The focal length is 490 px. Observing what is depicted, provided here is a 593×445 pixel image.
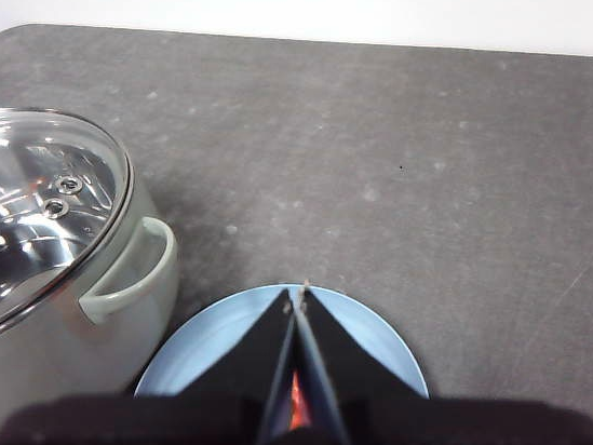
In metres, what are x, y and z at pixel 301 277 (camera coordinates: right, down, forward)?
(0.005, 0.048, 0.432)

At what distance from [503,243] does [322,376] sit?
394 millimetres

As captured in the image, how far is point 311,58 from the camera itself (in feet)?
2.362

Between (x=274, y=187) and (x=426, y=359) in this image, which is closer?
(x=426, y=359)

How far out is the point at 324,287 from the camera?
422mm

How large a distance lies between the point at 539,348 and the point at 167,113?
50.7 centimetres

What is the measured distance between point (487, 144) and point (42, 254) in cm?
46.4

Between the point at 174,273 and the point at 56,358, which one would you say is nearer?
the point at 56,358

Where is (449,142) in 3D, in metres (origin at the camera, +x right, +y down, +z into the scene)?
(0.173, -0.091, 0.547)

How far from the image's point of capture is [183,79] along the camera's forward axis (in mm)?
711

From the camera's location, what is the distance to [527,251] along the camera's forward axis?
429 millimetres

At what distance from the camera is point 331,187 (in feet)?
1.680

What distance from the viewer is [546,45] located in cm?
66.7

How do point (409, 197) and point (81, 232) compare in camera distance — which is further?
point (409, 197)

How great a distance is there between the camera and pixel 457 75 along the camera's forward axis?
2.127 ft

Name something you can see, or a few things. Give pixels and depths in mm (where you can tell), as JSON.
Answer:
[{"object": "orange pumpkin", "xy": [296, 398]}, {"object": "plate", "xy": [196, 354], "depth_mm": 377}]

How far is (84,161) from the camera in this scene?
39.4 cm
